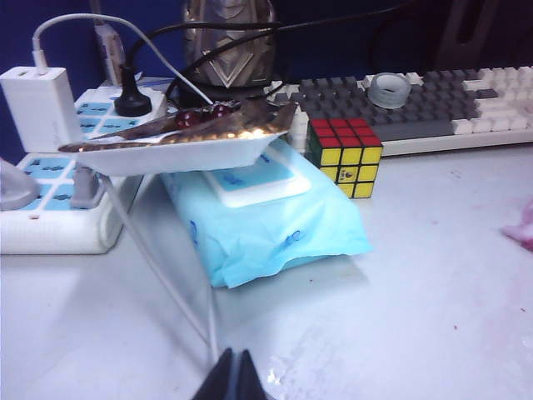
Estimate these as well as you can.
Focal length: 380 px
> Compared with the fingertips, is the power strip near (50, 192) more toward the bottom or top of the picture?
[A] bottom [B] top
B
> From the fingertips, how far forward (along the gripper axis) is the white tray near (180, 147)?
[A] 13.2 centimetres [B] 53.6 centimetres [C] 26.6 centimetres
A
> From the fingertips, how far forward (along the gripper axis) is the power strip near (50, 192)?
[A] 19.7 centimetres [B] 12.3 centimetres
A
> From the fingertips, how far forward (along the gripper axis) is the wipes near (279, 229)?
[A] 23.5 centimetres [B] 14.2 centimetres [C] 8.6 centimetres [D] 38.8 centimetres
B
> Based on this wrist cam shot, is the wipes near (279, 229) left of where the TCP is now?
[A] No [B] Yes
A
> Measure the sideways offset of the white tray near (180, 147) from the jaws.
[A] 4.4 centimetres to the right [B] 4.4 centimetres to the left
B
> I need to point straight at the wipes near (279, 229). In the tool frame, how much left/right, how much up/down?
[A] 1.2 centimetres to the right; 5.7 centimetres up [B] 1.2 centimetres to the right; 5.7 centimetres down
B
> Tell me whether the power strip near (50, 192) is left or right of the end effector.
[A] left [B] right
A
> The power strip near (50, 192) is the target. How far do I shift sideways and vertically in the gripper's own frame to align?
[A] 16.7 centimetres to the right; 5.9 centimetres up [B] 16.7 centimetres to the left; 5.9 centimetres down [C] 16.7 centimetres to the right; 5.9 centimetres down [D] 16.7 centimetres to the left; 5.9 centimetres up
B
